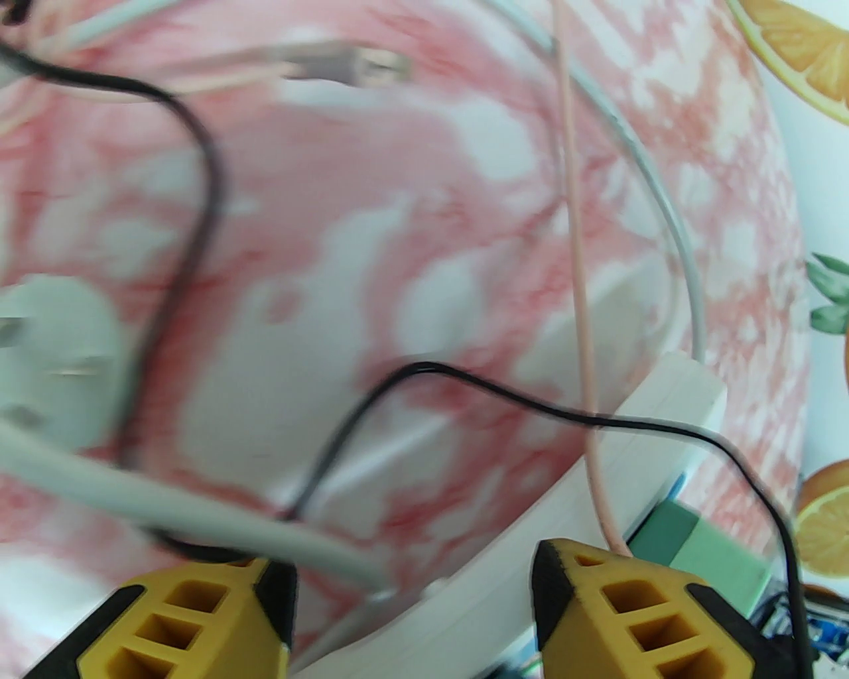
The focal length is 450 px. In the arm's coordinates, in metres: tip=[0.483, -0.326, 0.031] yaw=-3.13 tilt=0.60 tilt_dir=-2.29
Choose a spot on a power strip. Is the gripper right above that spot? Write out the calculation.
Power strip: at (455, 632)
Where the gripper would land: (353, 512)
Gap right in the picture ~ 0.015 m
Gap up in the picture ~ -0.027 m
Picture right, in the arm's axes = (cos(yaw), sin(yaw)) = (cos(-3.13), sin(-3.13)) = (-1.000, -0.012)
Picture up, in the arm's axes = (-sin(yaw), cos(yaw)) = (0.012, -1.000)
Move = gap right * picture right + gap up * picture up = 0.015 * (-1.000, -0.012) + (-0.027) * (0.012, -1.000) = (-0.015, 0.027) m
Goal = tip + move = (0.483, -0.326) + (-0.015, 0.027) = (0.468, -0.299) m
Length of the move = sqrt((-0.015)**2 + 0.027**2) = 0.031 m
Lined up (within 0.02 m)? 0.031 >= 0.02, so no
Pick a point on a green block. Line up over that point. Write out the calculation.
Green block: at (661, 534)
Where the gripper would land: (353, 512)
Gap right in the picture ~ 0.077 m
Gap up in the picture ~ -0.011 m
Picture right, in the arm's axes = (cos(yaw), sin(yaw)) = (cos(-3.13), sin(-3.13)) = (-1.000, -0.012)
Picture up, in the arm's axes = (-sin(yaw), cos(yaw)) = (0.012, -1.000)
Move = gap right * picture right + gap up * picture up = 0.077 * (-1.000, -0.012) + (-0.011) * (0.012, -1.000) = (-0.077, 0.010) m
Goal = tip + move = (0.483, -0.326) + (-0.077, 0.010) = (0.406, -0.316) m
Length of the move = sqrt((-0.077)**2 + 0.010**2) = 0.078 m
Lined up to begin with (within 0.02 m)? 0.078 >= 0.02, so no
